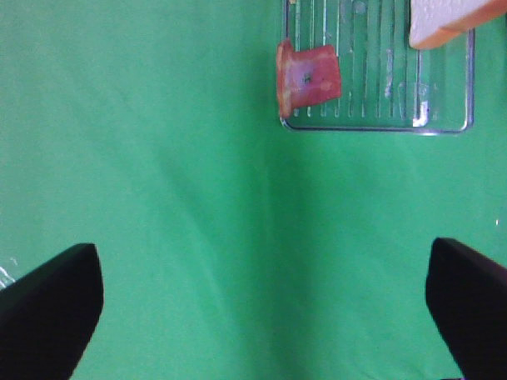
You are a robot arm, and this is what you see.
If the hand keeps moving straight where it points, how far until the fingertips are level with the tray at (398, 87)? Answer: 22.9 centimeters.
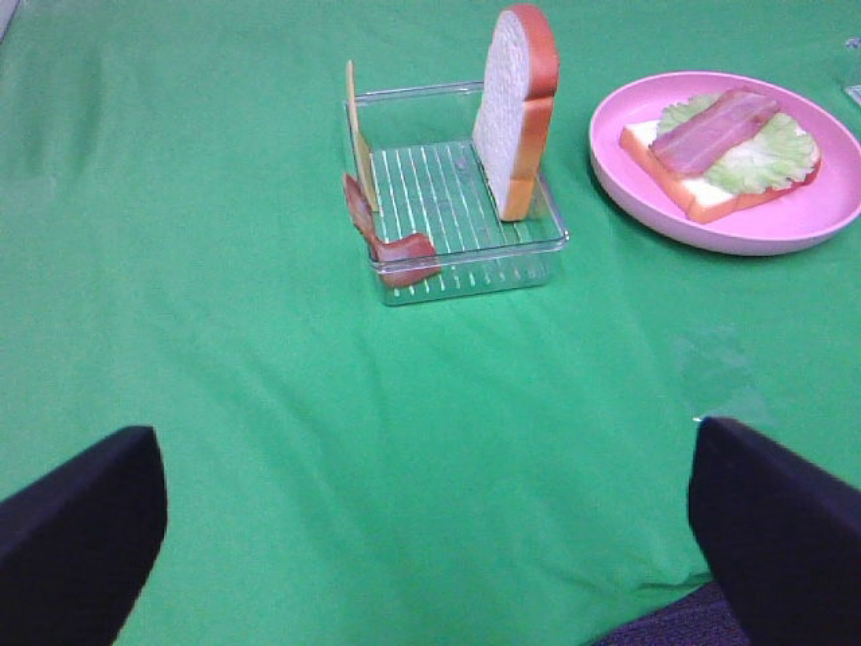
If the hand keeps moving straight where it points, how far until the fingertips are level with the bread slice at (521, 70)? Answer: 36.5 centimeters.
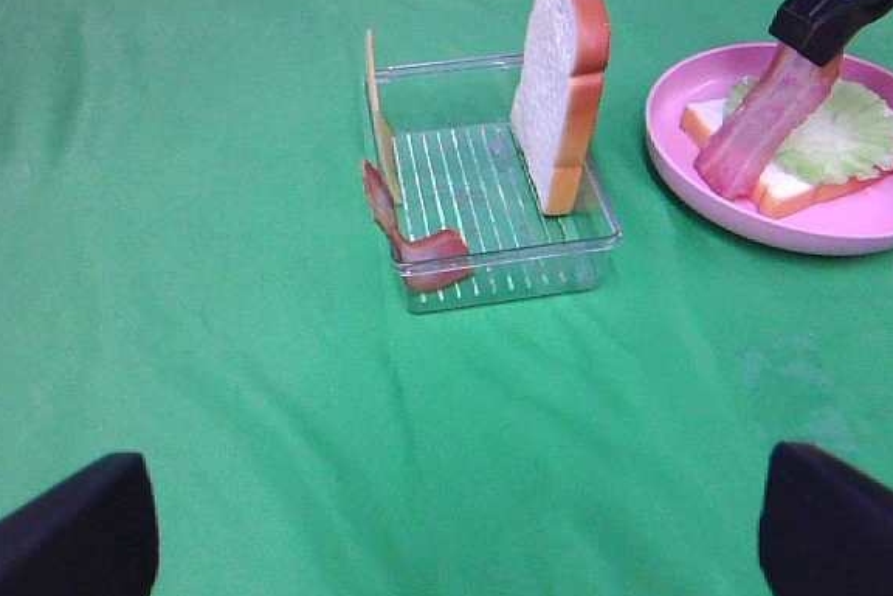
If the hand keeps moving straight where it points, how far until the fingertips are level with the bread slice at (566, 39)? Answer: 36.5 centimeters.
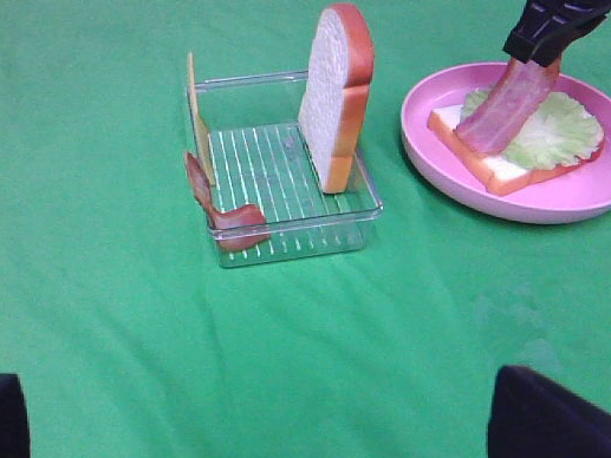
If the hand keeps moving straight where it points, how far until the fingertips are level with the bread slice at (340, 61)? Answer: 36.4 centimeters.
